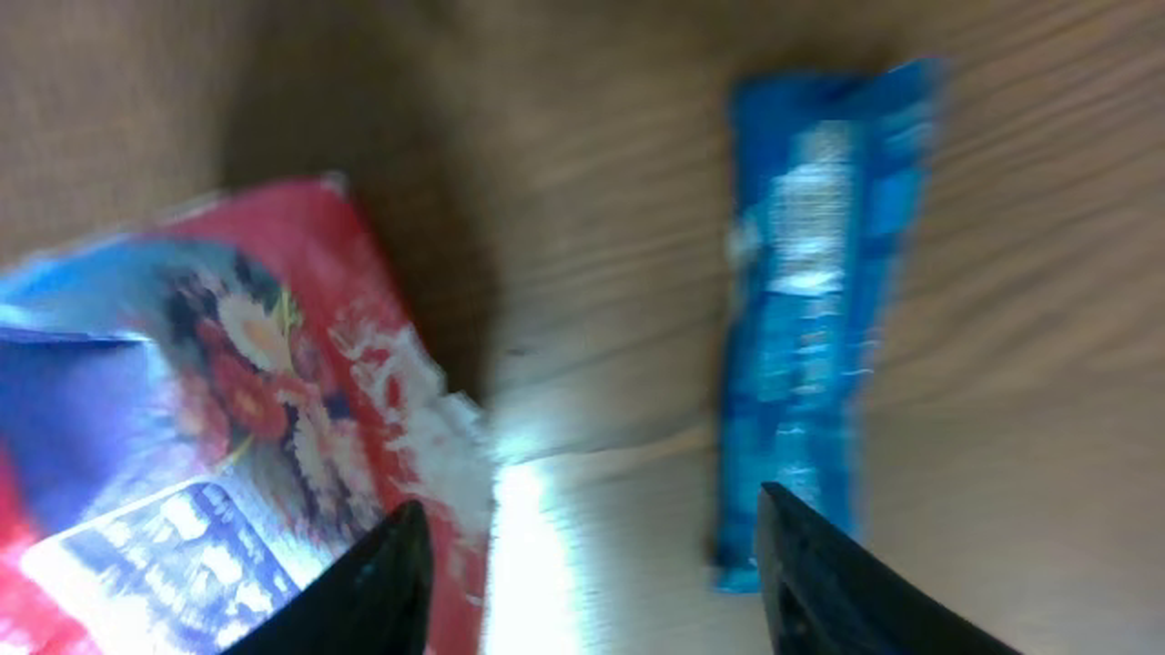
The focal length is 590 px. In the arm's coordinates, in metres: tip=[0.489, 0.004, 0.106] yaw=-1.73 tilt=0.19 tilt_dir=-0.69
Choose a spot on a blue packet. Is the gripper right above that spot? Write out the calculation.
Blue packet: at (830, 128)
Spot straight below the gripper: (546, 337)
Gap right in the image: about 0.080 m
Gap up in the image: about 0.069 m
Image right, in the arm's axes = (cos(yaw), sin(yaw)) = (cos(-1.73), sin(-1.73)) = (-0.159, -0.987)
Image up, in the arm's axes = (-sin(yaw), cos(yaw)) = (0.987, -0.159)
Move = gap right * image right + gap up * image up = 0.080 * (-0.159, -0.987) + 0.069 * (0.987, -0.159) = (0.055, -0.090) m
Target = tip + move = (0.489, 0.004) + (0.055, -0.090) = (0.544, -0.086) m
Distance to move = sqrt(0.055^2 + (-0.090)^2) = 0.105 m
Lined up (within 0.02 m)? 0.105 >= 0.02, so no
